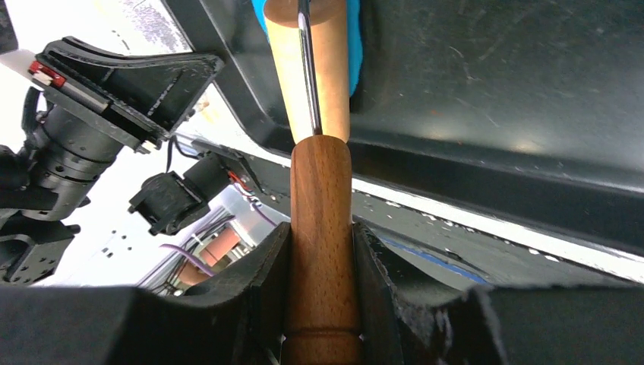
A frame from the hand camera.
**Question:** How far is the point at <396, 96> from where the picture was taken?
**Answer:** approximately 19.5 cm

**Question:** Locate the roller handle with one point.
**Answer:** <321, 190>

